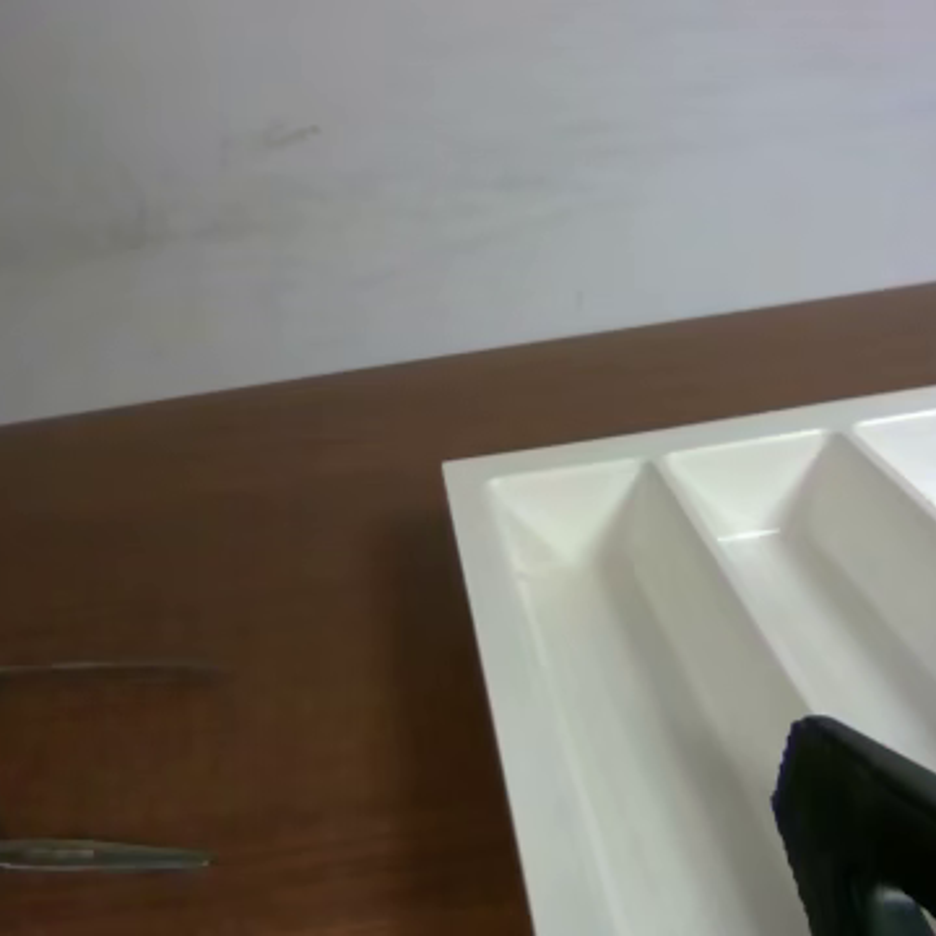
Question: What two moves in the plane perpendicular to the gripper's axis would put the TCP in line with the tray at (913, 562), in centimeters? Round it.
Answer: Right: 21 cm, then down: 11 cm

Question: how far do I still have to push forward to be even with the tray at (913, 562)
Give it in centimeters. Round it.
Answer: About 21 cm

